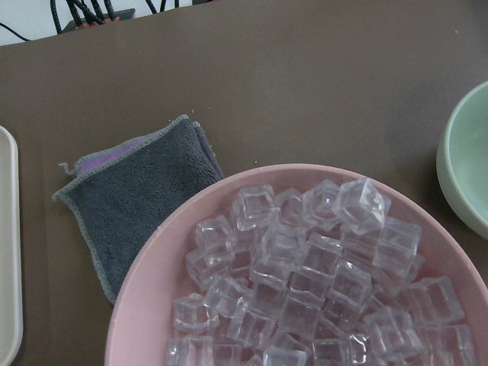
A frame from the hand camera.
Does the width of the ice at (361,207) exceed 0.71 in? Yes
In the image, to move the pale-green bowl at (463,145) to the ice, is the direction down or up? Down
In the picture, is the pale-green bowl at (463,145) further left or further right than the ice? Right
